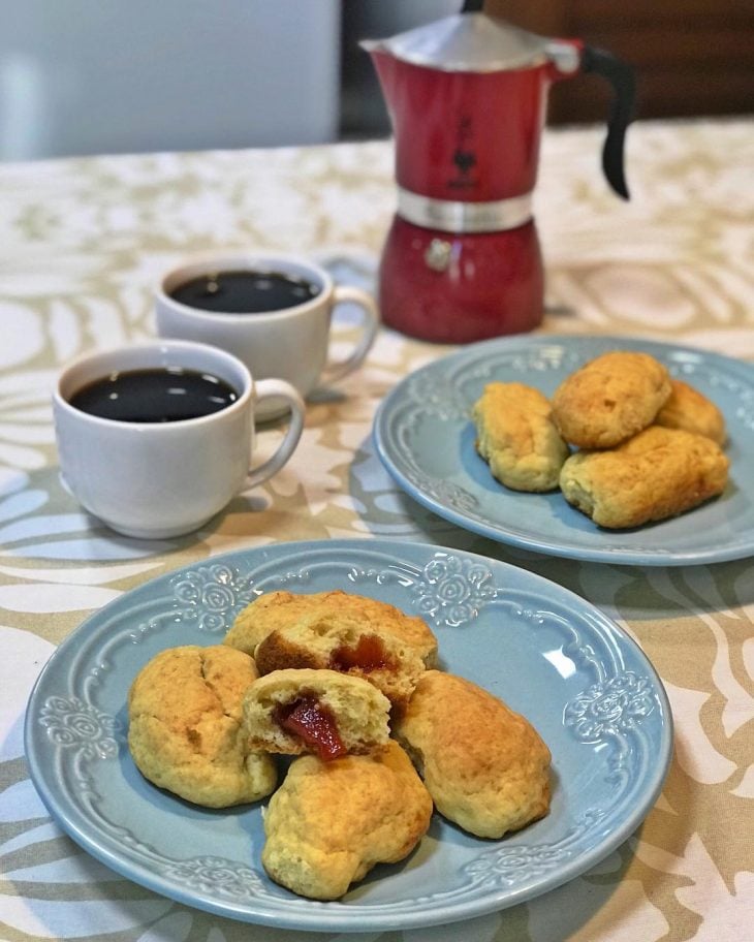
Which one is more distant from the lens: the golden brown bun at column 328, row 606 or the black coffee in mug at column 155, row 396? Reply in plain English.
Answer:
Between the golden brown bun at column 328, row 606 and the black coffee in mug at column 155, row 396, the greater distance from the camera belongs to the black coffee in mug.
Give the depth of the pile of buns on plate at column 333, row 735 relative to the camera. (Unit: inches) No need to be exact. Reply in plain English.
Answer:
The pile of buns on plate at column 333, row 735 has a depth from the camera of 21 inches.
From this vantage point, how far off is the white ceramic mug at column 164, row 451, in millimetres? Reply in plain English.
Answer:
The white ceramic mug at column 164, row 451 is at a depth of 643 millimetres.
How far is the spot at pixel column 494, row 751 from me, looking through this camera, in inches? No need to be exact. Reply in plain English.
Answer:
In camera coordinates, the spot at pixel column 494, row 751 has a depth of 21 inches.
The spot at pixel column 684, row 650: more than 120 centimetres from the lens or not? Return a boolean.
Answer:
False
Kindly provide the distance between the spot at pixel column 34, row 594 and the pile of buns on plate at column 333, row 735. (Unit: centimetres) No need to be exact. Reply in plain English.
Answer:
Measured point to point, the spot at pixel column 34, row 594 and the pile of buns on plate at column 333, row 735 are 17 centimetres apart.
